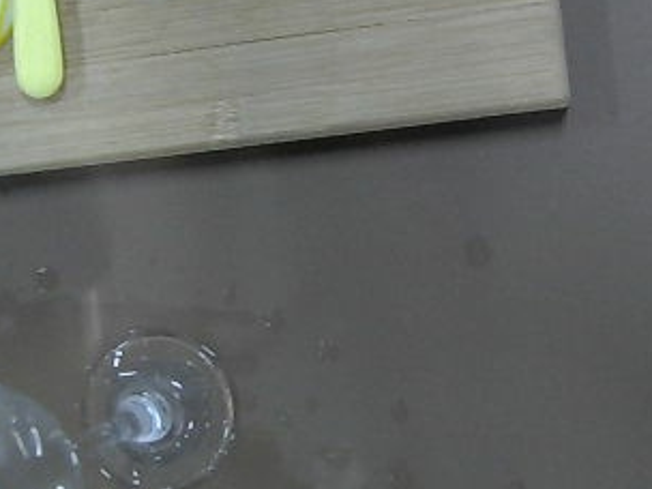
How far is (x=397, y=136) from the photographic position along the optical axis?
419 millimetres

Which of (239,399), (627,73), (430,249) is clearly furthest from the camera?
(239,399)

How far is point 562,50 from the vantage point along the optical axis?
0.383 meters

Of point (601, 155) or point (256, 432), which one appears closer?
point (601, 155)

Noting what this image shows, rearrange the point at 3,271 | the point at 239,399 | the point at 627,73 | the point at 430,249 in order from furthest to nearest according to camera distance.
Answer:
the point at 3,271, the point at 239,399, the point at 430,249, the point at 627,73

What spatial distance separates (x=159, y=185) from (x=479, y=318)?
15.4 cm

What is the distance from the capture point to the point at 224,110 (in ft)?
1.393

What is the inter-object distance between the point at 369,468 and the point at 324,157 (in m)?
0.133

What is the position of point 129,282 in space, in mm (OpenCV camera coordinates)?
(-86, 16, 459)

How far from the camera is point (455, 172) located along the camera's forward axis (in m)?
0.412

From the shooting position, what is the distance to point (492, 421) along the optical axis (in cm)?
41.1

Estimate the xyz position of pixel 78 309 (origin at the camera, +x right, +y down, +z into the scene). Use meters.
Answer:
(-0.110, 0.029, 0.467)

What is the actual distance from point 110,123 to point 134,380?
11.4cm

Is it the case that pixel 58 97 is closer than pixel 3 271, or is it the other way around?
pixel 58 97

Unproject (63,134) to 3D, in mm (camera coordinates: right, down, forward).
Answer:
(-113, -48, 447)

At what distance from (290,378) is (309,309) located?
0.101 ft

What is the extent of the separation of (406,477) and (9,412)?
0.565 ft

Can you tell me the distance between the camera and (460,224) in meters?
0.412

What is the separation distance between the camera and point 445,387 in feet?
1.368

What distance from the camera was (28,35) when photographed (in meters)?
0.440

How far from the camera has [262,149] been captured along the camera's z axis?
437mm

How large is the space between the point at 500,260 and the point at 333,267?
2.85 inches

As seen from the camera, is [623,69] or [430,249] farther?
[430,249]
